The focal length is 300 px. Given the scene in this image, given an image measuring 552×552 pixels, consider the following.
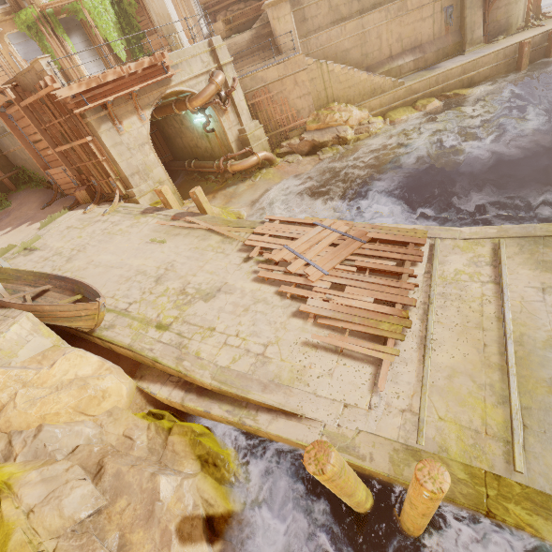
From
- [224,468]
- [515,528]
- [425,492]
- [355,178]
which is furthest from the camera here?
[355,178]

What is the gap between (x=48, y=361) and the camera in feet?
23.4

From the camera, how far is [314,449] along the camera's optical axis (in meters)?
3.41

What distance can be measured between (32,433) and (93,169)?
11.8 metres

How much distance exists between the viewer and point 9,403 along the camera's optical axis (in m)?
6.22

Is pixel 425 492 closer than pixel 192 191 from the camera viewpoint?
Yes

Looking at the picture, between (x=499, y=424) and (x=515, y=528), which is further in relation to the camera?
(x=499, y=424)

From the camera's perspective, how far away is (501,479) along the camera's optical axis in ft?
13.8

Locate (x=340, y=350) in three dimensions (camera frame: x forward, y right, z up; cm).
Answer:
(640, 140, -159)

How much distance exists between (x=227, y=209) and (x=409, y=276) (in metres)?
10.2

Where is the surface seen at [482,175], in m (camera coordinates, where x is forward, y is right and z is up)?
(11.77, 8.24, 4.00)

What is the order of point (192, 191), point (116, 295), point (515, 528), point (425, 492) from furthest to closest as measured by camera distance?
1. point (192, 191)
2. point (116, 295)
3. point (515, 528)
4. point (425, 492)

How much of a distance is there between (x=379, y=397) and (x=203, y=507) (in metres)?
3.64

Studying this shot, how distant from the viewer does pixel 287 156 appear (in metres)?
17.7

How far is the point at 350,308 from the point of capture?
7029mm

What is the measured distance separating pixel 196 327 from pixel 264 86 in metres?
14.6

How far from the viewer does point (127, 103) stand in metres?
12.9

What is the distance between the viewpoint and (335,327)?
6962mm

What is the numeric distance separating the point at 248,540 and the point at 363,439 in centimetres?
246

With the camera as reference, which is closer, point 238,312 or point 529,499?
point 529,499

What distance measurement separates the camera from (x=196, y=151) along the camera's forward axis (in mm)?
19874

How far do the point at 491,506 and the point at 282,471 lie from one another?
3552mm

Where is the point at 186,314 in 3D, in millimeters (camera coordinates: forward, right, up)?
(8085, -2370, -1029)
